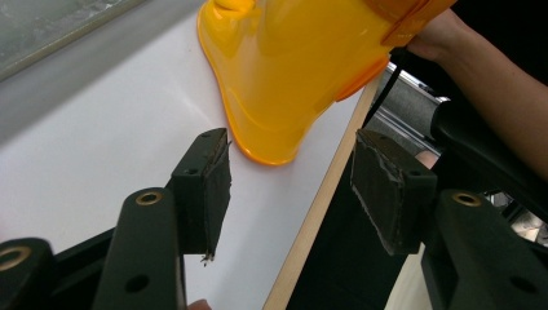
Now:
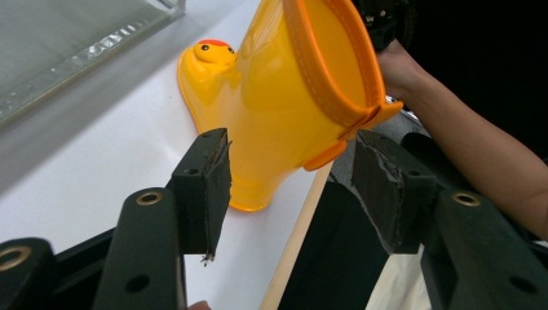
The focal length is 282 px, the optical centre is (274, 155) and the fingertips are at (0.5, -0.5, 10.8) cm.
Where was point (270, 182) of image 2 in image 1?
[297, 128]
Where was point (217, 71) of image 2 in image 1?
[238, 20]
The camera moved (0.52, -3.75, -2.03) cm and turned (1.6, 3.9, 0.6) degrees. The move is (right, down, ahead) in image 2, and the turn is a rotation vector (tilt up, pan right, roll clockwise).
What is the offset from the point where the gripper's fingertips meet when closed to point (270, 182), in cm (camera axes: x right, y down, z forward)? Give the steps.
Match in image 1: (297, 128)
Lens distortion: small
Corrected for the turn = (297, 128) rotated by (-1.6, -3.9, -0.6) degrees = (277, 136)
Parallax in y = 136 − 182 = -46 px
Pixels from centre = 136 − 155 = -19 px
Depth = (focal length × move down − pixels from centre × move ahead) / parallax = (282 × (-3.75) − (-19) × (-2.03)) / (-46) = (-1057.5 − 38.57) / (-46) = -1096.07 / (-46) = 23.8 cm
Right of the camera = (x − centre x) × depth / focal length = (270 − 274) × 23.8 / 282 = -0.3 cm
Down from the camera = (y − centre y) × depth / focal length = (182 − 155) × 23.8 / 282 = 2.3 cm
From the fingertips = (right, down, depth) − fingertips = (-0.3, 2.3, 23.8) − (0.5, -0.5, 10.8) = (-0.8, 2.8, 13.0) cm
If I closed now, would that point be between the fingertips? no
